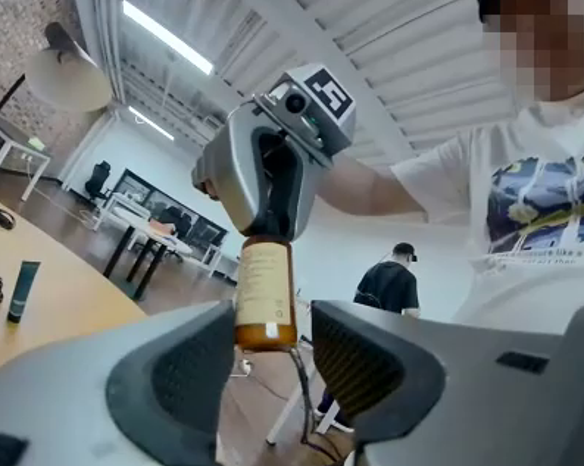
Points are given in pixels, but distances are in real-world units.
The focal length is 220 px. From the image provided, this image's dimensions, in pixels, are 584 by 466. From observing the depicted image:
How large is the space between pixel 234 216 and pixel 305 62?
2.552m

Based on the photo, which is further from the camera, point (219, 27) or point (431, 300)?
point (431, 300)

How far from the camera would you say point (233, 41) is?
1.897 metres

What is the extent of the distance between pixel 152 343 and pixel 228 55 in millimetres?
3109

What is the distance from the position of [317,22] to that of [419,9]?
2.990 ft

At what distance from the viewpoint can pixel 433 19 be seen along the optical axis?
3.507ft

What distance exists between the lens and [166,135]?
432.8 centimetres

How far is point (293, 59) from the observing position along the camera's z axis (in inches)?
76.34

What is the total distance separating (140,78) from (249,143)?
4.825 meters

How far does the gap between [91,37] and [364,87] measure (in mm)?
3911

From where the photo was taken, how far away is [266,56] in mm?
1998

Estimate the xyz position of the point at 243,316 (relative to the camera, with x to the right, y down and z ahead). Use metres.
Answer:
(-0.023, 0.041, 0.106)

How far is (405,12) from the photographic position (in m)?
1.102

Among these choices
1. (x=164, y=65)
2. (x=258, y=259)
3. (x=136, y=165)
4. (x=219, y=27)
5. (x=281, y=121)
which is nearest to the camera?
(x=258, y=259)

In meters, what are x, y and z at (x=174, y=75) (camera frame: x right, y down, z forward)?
(-1.907, -2.490, 2.708)

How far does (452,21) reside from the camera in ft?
3.308

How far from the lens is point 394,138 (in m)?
2.378

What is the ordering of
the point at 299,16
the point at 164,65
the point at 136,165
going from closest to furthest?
the point at 299,16
the point at 164,65
the point at 136,165

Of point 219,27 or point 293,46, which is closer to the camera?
point 293,46

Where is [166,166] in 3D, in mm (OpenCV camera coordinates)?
(-2940, -1474, 4564)

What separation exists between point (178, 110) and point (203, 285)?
361.5 centimetres

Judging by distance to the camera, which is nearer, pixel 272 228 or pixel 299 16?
pixel 272 228

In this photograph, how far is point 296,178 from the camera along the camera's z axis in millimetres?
168
